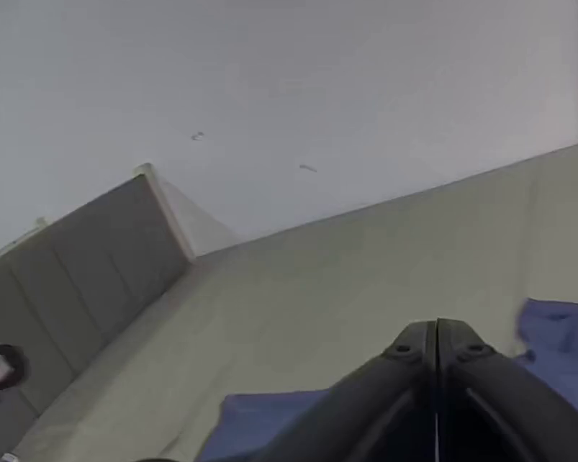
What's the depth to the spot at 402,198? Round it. The camera is separated from the spot at 402,198 by 4 feet.
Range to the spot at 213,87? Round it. The distance between the camera and the spot at 213,87 comes out to 4 feet.
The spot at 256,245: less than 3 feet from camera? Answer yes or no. No.
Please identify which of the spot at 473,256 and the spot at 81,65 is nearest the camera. Of the spot at 81,65 and the spot at 473,256, the one nearer the lens is the spot at 473,256.
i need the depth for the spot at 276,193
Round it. The distance between the lens and the spot at 276,193 is 4 feet.
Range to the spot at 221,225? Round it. In camera coordinates, the spot at 221,225 has a depth of 5 feet.
